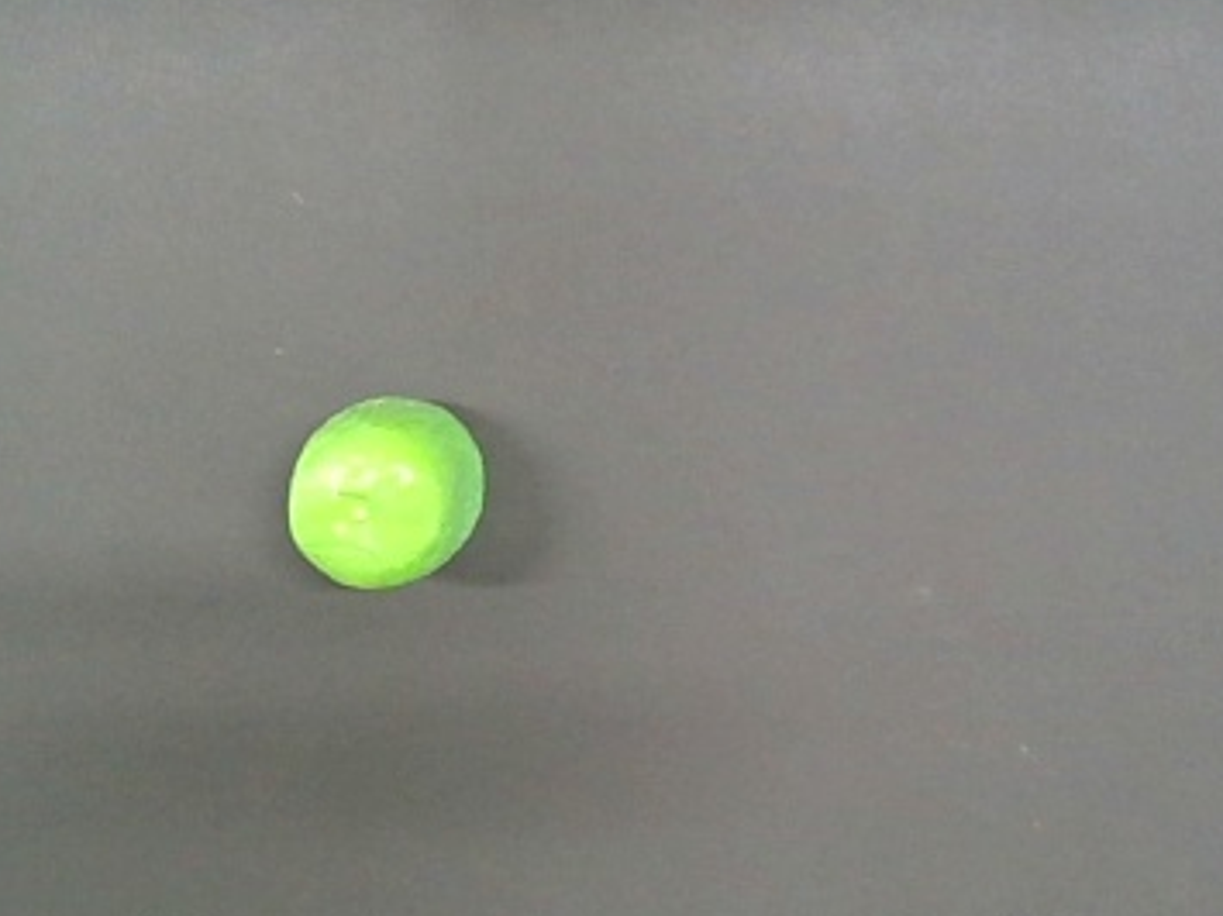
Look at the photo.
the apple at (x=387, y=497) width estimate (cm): 7.7
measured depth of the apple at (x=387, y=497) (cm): 50.3
